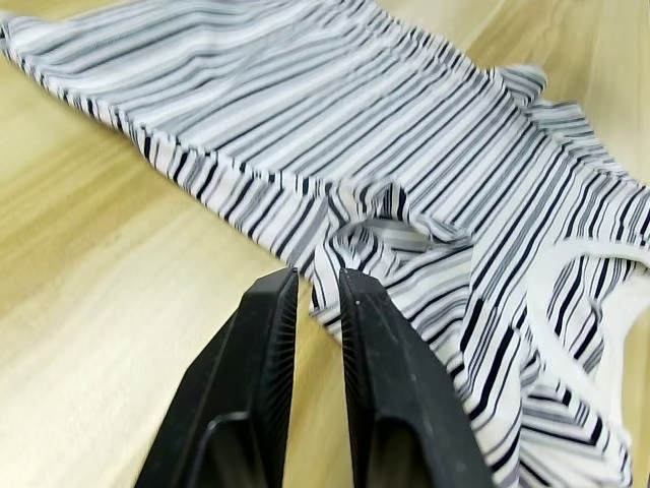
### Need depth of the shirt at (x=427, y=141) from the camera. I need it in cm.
About 24 cm

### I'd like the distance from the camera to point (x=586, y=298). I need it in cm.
About 21 cm

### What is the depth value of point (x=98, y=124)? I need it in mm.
About 171 mm

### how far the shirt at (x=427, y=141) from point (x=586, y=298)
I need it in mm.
About 157 mm

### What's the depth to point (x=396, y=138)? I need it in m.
About 0.23 m

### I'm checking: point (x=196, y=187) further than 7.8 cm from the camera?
Yes

